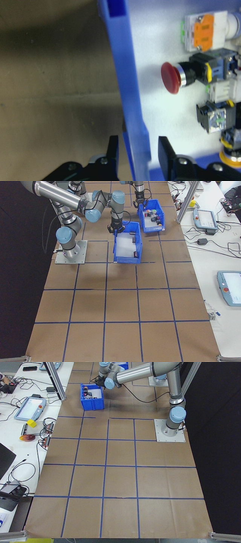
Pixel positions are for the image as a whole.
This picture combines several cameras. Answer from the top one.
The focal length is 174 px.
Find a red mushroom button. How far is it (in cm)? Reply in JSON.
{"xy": [172, 78], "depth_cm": 20.0}
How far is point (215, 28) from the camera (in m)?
0.19
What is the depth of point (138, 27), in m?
0.21
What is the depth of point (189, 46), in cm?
20.3
